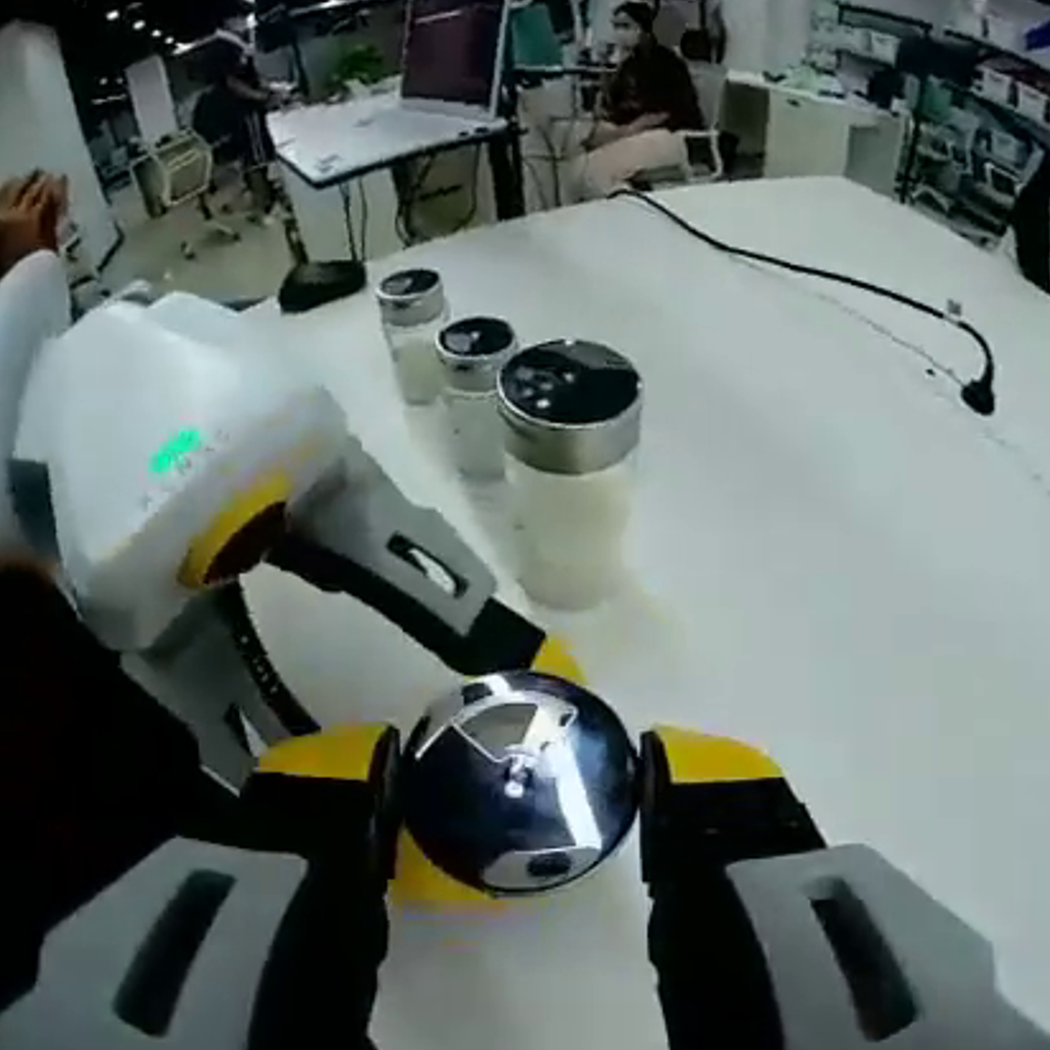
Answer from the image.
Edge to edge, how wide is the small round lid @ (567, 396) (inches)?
1.9 inches

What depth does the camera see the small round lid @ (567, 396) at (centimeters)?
18.7 centimeters

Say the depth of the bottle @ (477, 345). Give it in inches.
10.8 inches

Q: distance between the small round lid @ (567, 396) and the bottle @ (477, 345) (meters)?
0.104 meters

